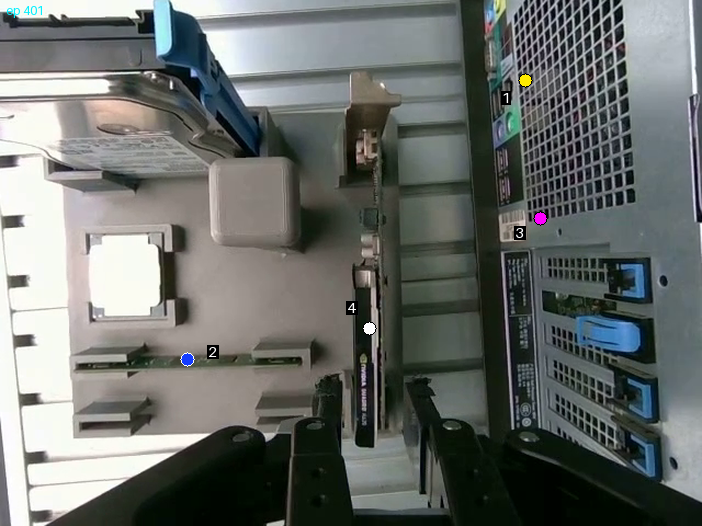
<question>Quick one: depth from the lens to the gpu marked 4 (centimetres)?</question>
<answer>20.8cm.</answer>
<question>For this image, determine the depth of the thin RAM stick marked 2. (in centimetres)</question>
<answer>26.9cm.</answer>
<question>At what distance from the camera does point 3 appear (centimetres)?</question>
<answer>21.9cm.</answer>
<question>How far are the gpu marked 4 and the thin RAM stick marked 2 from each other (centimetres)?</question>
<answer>13.0cm.</answer>
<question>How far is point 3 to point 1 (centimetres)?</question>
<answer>7.2cm.</answer>
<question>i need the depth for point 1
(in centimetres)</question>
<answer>22.2cm.</answer>
